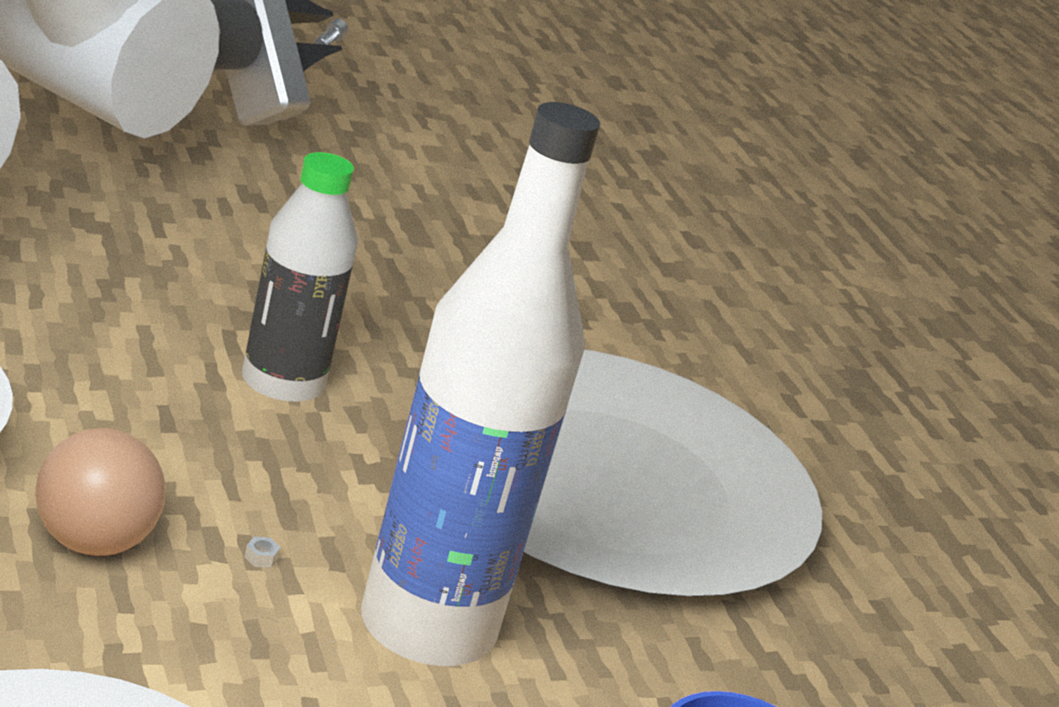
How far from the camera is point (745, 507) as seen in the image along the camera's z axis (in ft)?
3.764

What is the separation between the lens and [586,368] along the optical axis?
1235 mm

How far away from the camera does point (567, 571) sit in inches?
41.49

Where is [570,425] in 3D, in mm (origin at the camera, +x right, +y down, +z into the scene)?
(27, 47, 1186)

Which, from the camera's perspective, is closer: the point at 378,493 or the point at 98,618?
the point at 98,618

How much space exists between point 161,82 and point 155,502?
0.397m

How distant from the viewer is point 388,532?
938 millimetres

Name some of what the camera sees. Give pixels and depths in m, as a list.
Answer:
- plate [669, 488]: 1.151 m
- bolt [333, 32]: 1.444 m

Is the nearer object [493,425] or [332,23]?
[493,425]

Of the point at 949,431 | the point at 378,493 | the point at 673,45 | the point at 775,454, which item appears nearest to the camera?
the point at 378,493

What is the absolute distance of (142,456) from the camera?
943mm

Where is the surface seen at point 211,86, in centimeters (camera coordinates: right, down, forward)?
(-26.7, -22.4, 152.2)

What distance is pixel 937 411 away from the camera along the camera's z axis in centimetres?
134.0

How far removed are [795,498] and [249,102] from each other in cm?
51.8

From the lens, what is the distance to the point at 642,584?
1030 millimetres

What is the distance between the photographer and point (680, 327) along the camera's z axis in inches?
53.31

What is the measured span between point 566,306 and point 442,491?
0.114 metres

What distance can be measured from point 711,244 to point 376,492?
20.24 inches
